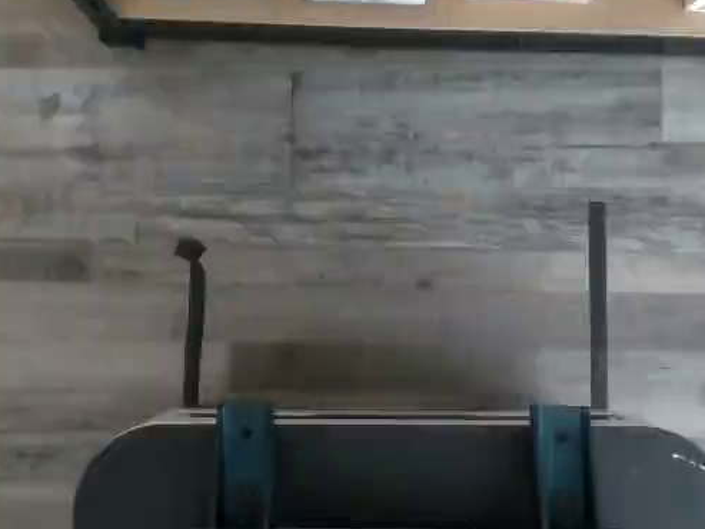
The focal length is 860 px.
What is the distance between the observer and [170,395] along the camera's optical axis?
98.5 centimetres

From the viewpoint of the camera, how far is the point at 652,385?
100.2 centimetres

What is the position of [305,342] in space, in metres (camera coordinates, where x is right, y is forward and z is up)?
(-0.054, 0.988, -0.090)

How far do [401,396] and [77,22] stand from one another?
1.821ft

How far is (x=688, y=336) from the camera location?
1001mm

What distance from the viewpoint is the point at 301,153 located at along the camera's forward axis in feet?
3.216

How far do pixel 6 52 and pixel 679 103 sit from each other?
2.483 ft

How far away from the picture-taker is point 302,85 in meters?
0.978

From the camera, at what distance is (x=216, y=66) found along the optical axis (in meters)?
0.974

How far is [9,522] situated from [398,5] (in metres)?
0.735

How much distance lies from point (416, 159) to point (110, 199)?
0.350 metres

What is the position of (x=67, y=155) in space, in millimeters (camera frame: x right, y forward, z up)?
(-319, 972, 122)

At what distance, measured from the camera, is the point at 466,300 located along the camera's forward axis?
0.992 meters

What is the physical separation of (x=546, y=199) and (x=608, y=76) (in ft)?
0.504

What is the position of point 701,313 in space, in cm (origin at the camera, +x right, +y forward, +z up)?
(40.1, 100.1, -5.7)

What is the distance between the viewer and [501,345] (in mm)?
994

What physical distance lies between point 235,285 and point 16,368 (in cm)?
26.6

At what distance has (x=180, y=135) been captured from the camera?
975mm
